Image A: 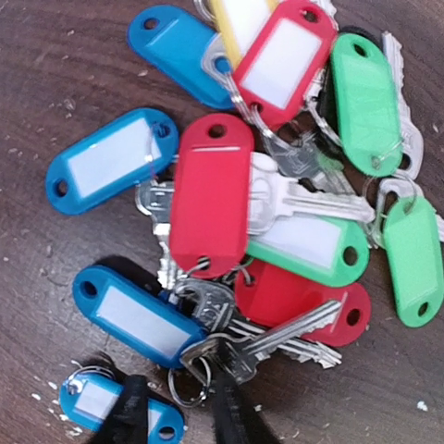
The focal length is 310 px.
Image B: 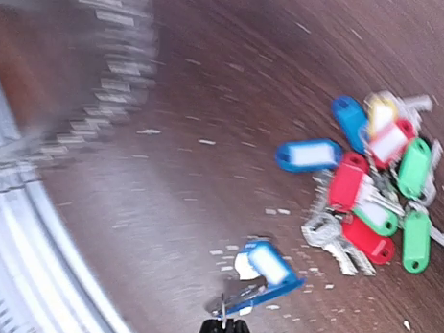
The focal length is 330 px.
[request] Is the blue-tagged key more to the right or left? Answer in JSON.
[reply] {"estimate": "right"}
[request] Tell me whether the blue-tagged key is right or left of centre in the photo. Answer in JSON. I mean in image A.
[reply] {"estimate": "left"}
